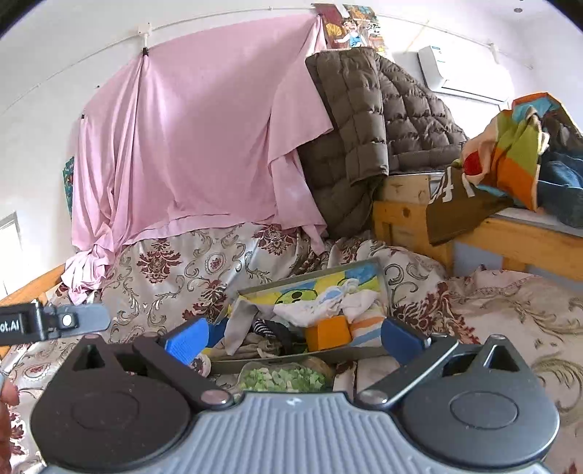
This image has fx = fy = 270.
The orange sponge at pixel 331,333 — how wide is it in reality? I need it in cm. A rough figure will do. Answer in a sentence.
The orange sponge at pixel 331,333 is roughly 4 cm across.
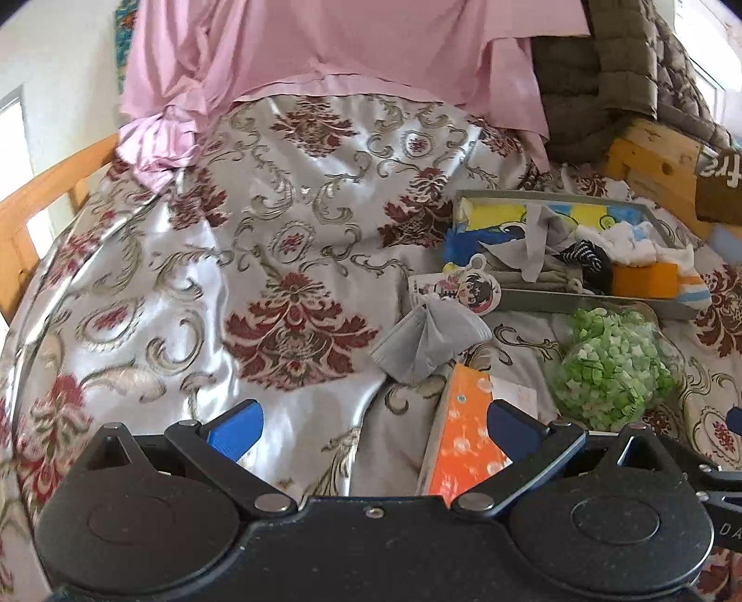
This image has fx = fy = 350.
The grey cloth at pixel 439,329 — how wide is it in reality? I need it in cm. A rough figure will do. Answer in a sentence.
The grey cloth at pixel 439,329 is roughly 9 cm across.
